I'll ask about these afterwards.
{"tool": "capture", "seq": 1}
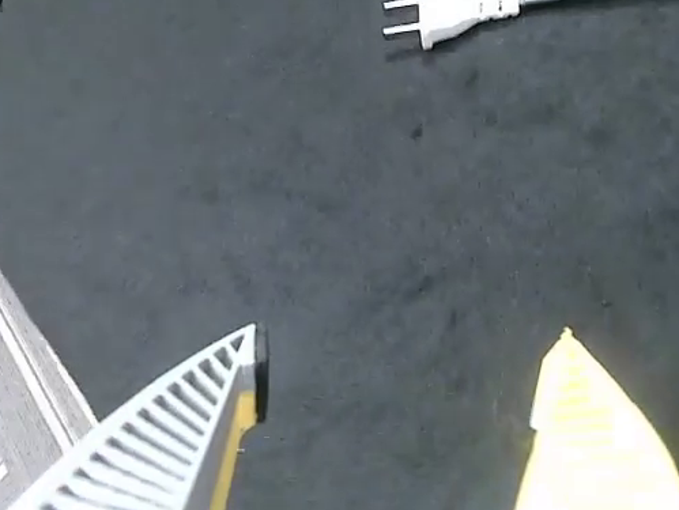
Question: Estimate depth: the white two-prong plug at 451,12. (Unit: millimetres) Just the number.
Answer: 241

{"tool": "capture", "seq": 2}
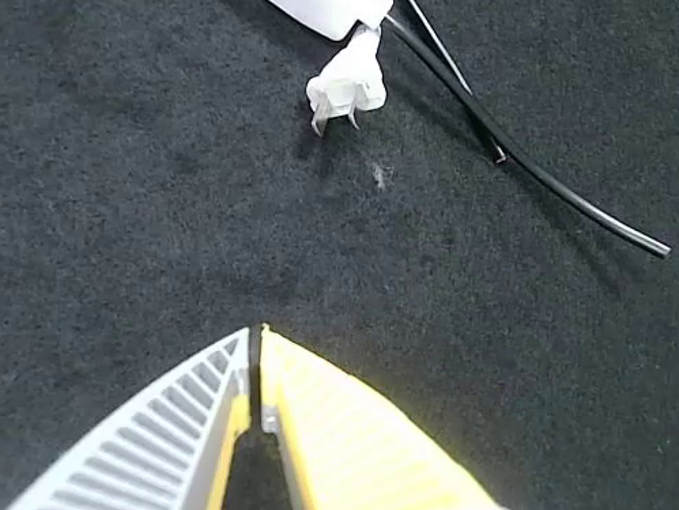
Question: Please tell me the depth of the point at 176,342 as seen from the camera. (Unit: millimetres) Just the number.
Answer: 161

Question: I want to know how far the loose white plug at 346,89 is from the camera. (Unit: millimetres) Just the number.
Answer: 192

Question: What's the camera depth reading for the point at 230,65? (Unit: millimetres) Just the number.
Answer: 194

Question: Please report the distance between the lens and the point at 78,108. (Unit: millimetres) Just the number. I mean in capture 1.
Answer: 293

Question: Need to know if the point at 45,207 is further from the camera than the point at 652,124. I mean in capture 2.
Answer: no

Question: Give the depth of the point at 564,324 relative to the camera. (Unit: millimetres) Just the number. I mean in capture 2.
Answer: 219

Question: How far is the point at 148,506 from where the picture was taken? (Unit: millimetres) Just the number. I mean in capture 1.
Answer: 82

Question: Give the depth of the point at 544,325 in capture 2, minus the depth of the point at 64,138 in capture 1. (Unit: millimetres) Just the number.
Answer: -77

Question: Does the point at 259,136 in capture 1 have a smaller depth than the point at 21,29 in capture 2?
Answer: no

